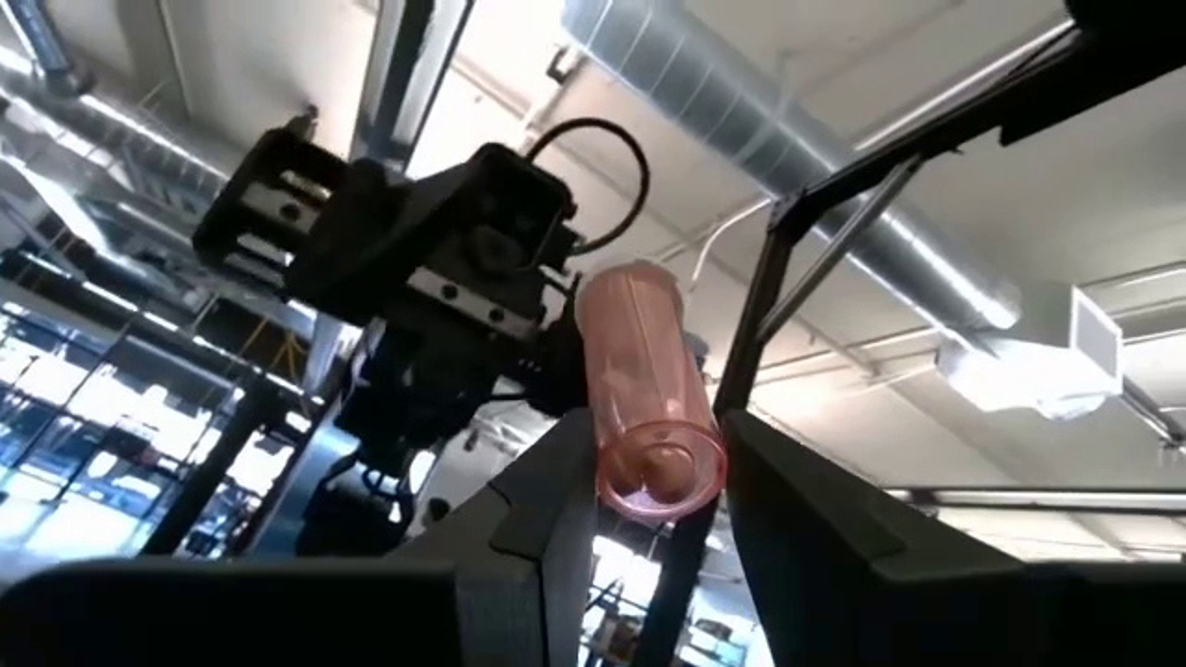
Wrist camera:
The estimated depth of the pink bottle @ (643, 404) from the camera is 10.0 centimetres.
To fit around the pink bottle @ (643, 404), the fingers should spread 2.2 centimetres.
